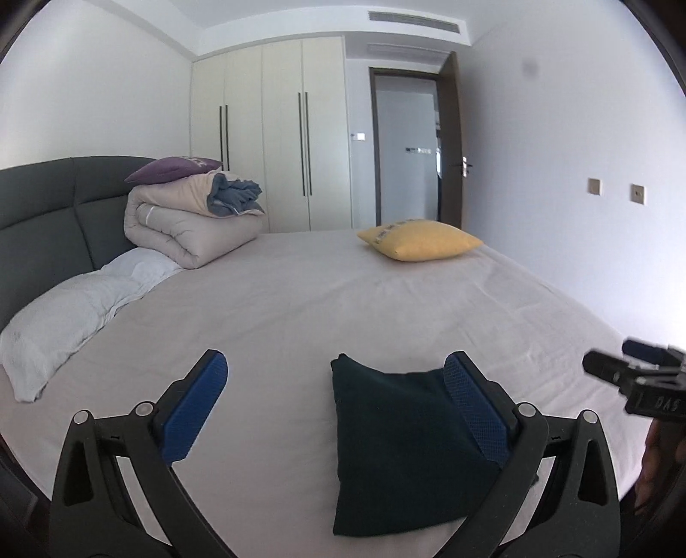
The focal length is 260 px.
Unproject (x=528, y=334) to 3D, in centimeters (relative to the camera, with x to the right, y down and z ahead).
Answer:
(47.5, 13.6, 50.9)

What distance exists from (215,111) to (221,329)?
8.208 ft

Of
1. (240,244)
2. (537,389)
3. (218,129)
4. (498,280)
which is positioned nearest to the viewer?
(537,389)

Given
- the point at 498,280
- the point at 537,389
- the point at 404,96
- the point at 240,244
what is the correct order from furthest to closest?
the point at 404,96
the point at 240,244
the point at 498,280
the point at 537,389

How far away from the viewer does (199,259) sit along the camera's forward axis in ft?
3.69

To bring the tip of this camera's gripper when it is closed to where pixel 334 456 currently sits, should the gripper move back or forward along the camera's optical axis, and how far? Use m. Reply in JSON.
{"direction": "forward", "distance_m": 0.177}

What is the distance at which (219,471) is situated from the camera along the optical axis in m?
0.27

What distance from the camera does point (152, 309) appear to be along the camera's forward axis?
771mm

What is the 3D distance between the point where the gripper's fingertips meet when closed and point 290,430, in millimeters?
304

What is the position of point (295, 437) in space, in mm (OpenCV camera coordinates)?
(-55, 234, 341)

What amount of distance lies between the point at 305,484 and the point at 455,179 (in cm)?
304.8

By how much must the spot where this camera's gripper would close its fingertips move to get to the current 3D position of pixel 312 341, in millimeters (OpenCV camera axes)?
(-43, 106, 458)

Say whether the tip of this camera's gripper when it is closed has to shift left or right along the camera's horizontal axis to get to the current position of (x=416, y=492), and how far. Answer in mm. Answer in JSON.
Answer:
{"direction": "right", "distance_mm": 93}

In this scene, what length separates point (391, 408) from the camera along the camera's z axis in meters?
0.33

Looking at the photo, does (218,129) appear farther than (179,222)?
Yes

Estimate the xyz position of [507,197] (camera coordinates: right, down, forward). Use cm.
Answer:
(162.3, -74.7, 199.5)

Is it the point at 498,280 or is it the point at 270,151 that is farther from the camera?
the point at 270,151

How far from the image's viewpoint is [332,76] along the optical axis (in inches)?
81.65

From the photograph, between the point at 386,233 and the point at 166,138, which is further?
the point at 166,138

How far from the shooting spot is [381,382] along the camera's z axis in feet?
1.28

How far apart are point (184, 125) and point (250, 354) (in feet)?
8.55

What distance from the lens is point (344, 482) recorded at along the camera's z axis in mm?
231

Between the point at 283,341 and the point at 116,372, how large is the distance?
43.7 cm

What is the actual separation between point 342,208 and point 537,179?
6.116ft

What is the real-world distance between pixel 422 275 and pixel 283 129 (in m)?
2.10

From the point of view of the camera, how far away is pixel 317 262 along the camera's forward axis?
1.15m

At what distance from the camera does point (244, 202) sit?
138.7 centimetres
